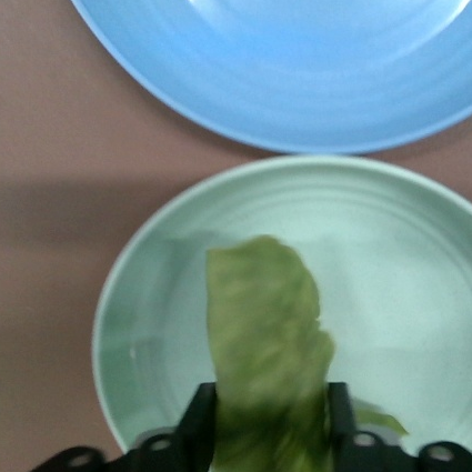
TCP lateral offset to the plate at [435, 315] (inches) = right: 3
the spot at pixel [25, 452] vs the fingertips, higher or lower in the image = lower
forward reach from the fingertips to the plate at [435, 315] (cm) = 3
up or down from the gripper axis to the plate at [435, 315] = up
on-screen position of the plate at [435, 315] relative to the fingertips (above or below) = above
